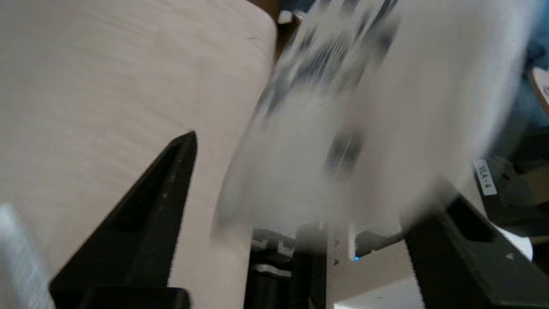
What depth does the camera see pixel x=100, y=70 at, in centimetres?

Looks like 23.6 cm.

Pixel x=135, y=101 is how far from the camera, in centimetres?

That's 23.8 cm.

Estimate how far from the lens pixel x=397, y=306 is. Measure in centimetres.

Estimated at 39.7 cm.

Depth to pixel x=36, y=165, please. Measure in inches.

7.1 in from the camera.

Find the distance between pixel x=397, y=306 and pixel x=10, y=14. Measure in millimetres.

I get 494 mm.

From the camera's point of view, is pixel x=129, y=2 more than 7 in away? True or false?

true

